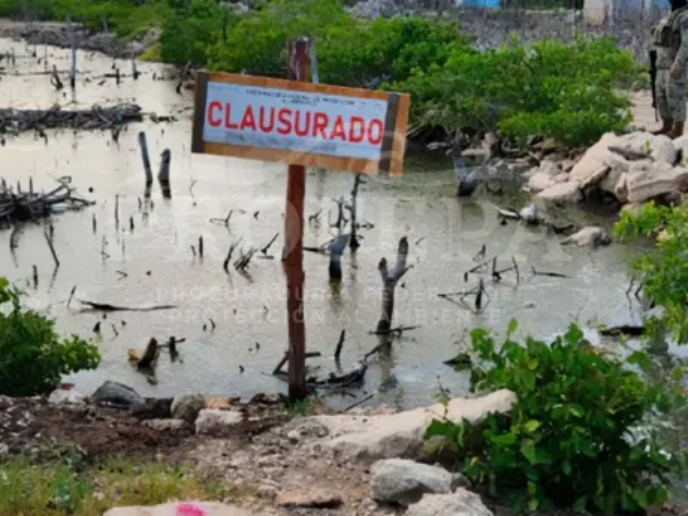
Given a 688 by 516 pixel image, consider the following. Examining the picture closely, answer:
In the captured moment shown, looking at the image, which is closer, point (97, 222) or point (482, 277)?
point (482, 277)

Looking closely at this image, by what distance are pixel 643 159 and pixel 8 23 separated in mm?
43081

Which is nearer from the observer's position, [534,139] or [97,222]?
[97,222]

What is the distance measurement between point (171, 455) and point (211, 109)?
176 centimetres

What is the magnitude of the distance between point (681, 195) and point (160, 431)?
7.52 m

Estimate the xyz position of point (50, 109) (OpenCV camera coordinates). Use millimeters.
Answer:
(-5101, -2570, 18171)

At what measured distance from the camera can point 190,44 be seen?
2681 centimetres

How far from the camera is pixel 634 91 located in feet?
62.5

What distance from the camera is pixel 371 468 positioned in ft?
13.2

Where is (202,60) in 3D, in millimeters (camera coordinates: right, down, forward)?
(-3558, -4969, 26368)

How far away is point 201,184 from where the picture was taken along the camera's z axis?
510 inches

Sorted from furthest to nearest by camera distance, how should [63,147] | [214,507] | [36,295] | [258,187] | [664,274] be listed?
[63,147], [258,187], [36,295], [664,274], [214,507]

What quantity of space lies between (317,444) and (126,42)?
3654 centimetres

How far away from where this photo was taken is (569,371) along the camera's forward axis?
397cm

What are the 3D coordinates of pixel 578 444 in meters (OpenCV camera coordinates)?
(0.84, 0.67, 3.80)

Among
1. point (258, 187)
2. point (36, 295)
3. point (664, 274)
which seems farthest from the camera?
point (258, 187)

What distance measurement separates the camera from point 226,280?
8847mm

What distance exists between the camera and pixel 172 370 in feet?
22.6

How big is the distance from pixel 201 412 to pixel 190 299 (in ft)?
10.7

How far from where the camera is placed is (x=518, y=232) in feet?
34.4

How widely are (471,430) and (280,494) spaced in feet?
2.53

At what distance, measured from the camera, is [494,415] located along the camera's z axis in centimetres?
401
